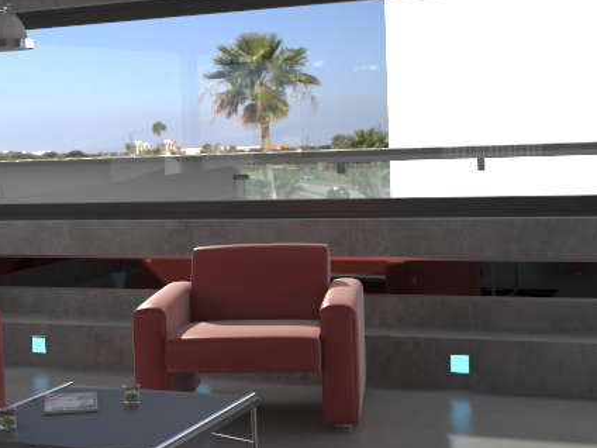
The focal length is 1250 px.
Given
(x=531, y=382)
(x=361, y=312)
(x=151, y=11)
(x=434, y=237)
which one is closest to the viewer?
(x=361, y=312)

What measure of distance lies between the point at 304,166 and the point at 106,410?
3.33 m

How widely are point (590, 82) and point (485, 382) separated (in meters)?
1.87

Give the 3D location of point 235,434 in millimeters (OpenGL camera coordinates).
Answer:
(-327, -1094, -6490)

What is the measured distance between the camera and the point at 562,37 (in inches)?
301

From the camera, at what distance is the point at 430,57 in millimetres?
7908

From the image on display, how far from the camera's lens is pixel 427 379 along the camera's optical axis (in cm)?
751

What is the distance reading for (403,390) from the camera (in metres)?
7.43

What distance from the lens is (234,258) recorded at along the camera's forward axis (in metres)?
7.31

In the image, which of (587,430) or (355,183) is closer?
(587,430)

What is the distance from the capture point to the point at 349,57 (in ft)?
26.5

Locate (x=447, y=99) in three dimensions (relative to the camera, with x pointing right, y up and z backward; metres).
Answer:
(0.91, 0.77, -7.90)

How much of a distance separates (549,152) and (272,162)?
178 cm

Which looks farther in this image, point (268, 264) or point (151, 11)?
point (151, 11)

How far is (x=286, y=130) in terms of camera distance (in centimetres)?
827

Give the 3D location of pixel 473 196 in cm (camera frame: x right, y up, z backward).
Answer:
(107, 17, -790)

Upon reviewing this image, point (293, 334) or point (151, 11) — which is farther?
point (151, 11)

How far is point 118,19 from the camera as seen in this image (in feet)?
28.1

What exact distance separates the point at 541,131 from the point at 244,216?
1979mm

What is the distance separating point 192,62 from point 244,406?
369 centimetres

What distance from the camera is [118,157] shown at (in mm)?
8716

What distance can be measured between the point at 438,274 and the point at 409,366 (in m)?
0.65

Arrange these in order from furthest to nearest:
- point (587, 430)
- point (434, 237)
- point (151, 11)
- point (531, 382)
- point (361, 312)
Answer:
point (151, 11)
point (434, 237)
point (531, 382)
point (361, 312)
point (587, 430)
